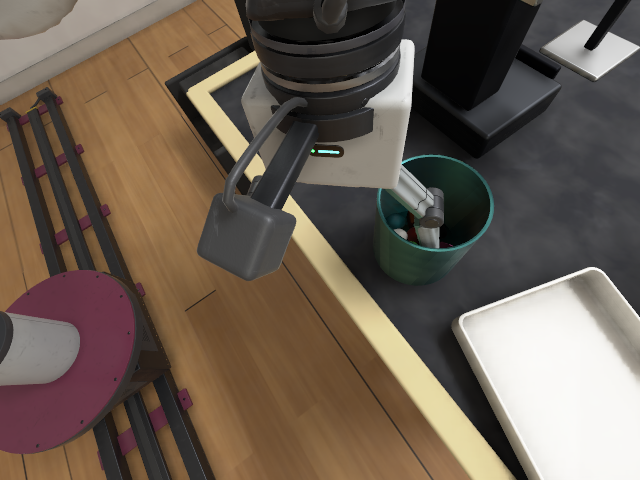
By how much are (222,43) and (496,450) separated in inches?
81.08

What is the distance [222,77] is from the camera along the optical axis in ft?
1.55

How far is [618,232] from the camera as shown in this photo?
31.0 cm

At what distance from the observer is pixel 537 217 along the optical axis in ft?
1.07

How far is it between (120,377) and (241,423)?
379 mm

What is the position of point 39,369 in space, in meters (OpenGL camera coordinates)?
(-0.681, -0.315, -0.729)

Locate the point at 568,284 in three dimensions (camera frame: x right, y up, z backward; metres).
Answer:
(0.242, -0.043, -0.293)

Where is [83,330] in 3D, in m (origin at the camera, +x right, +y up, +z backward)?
(-0.661, -0.253, -0.839)

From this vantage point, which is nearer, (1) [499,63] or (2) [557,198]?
(1) [499,63]

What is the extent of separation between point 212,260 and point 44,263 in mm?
1616

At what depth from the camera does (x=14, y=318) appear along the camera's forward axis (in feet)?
2.29

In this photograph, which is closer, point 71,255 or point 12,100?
point 71,255

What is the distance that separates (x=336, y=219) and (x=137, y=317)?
76.8cm

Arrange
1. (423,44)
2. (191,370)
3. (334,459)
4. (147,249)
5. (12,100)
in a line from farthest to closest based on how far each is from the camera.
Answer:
(12,100) > (147,249) > (191,370) > (334,459) > (423,44)

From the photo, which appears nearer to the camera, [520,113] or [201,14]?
[520,113]

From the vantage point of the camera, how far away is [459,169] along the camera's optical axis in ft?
0.85

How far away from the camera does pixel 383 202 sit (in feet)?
0.96

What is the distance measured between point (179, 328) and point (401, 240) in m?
1.06

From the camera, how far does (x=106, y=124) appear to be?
1554mm

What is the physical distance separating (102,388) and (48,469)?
49.1 centimetres

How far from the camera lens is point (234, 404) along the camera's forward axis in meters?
0.95

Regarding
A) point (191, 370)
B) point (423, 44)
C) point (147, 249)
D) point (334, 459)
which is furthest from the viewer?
point (147, 249)

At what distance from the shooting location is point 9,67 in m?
1.65
